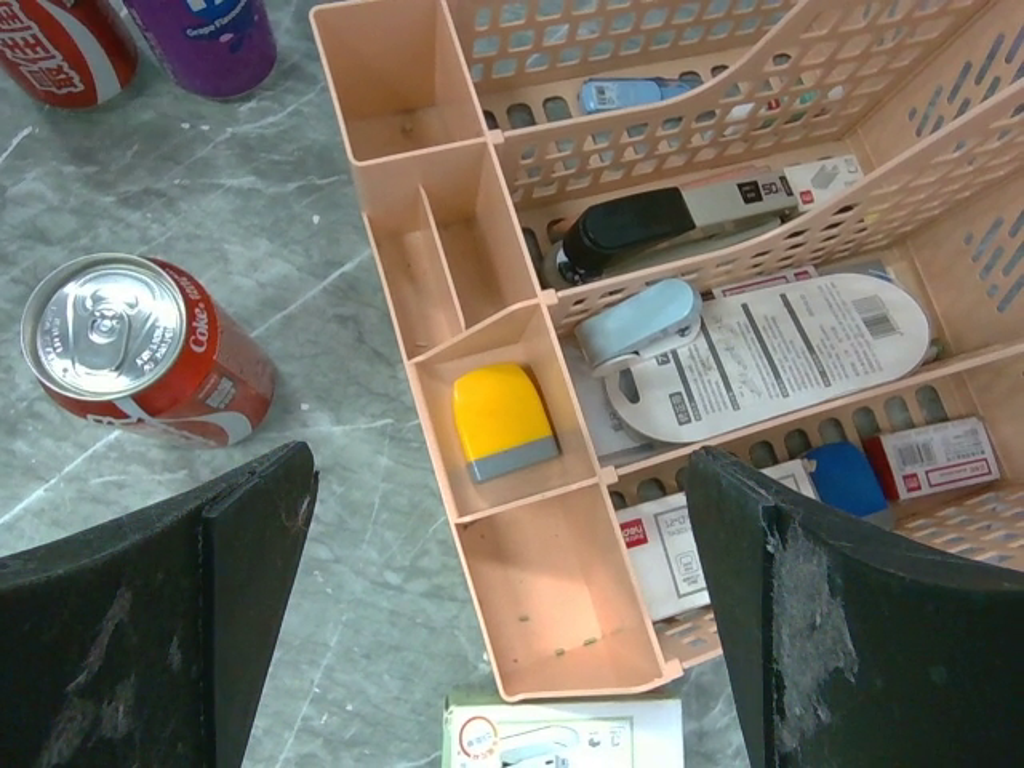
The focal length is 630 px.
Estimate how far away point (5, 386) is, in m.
0.315
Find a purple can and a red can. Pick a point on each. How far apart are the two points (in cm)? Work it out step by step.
Purple can: pixel (215, 47), depth ~ 32.2 cm
Red can: pixel (130, 343), depth ~ 21.9 cm
Difference in the image plane ~ 16.1 cm
Depth difference = 32.2 - 21.9 = 10.3 cm
Straight-line distance = sqrt(difference in the image plane**2 + depth difference**2) = sqrt(16.1**2 + 10.3**2) = 19.1 cm
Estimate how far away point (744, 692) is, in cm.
11.4
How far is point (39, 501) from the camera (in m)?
0.306
